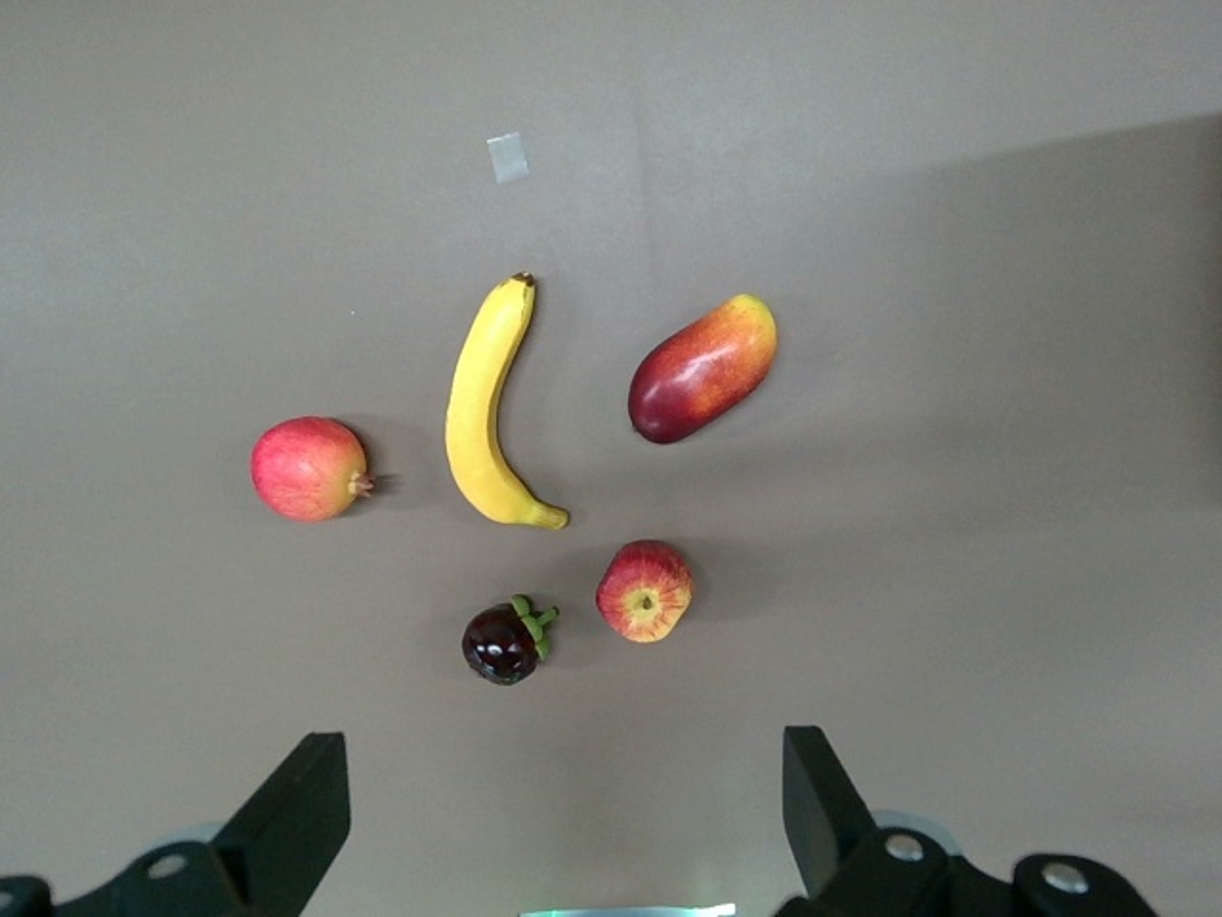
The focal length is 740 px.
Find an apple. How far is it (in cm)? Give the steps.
Pixel: (642, 597)
Opposite edges: (620, 634), (670, 546)
Size in pixels = √((670 − 620)² + (634 − 546)²) = 101 px
True size ≈ 7.4 cm
Distance = focal length × true size / size in pixels = 740 × 7.4 / 101 = 54.2 cm
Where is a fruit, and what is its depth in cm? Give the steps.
Pixel: (711, 363)
Opposite edges: (631, 418), (774, 323)
Size in pixels = √((774 − 631)² + (418 − 323)²) = 172 px
True size ≈ 11.7 cm
Distance = focal length × true size / size in pixels = 740 × 11.7 / 172 = 50.3 cm
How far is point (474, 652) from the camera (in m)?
0.57
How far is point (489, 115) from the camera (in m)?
0.52
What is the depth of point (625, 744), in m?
0.63
